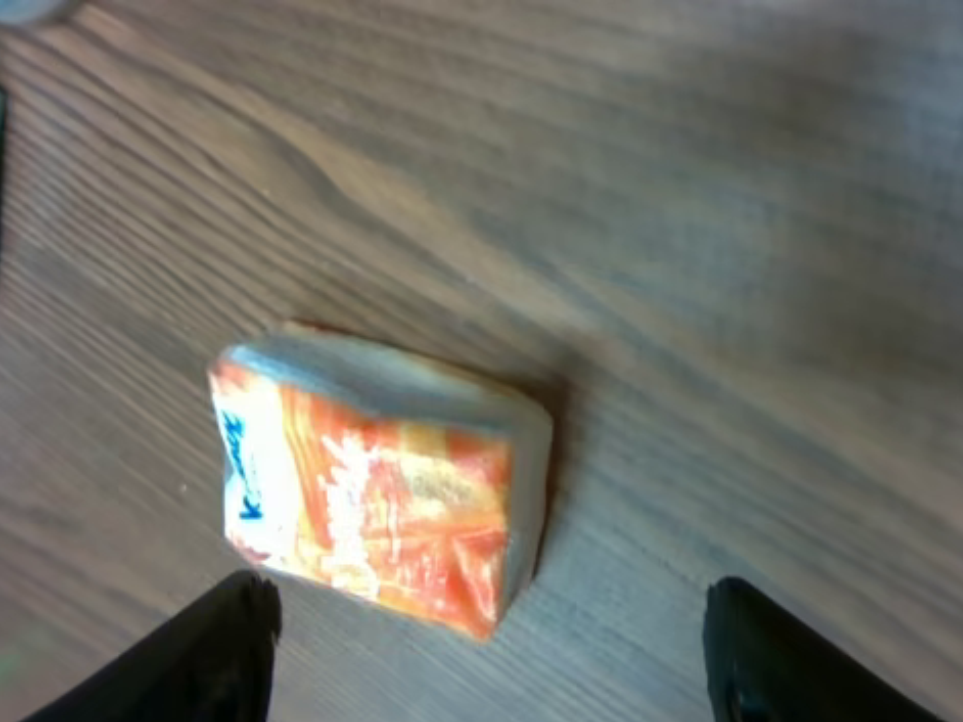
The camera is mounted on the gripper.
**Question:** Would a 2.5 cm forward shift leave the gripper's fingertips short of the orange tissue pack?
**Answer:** yes

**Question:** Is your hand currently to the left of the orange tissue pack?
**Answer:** no

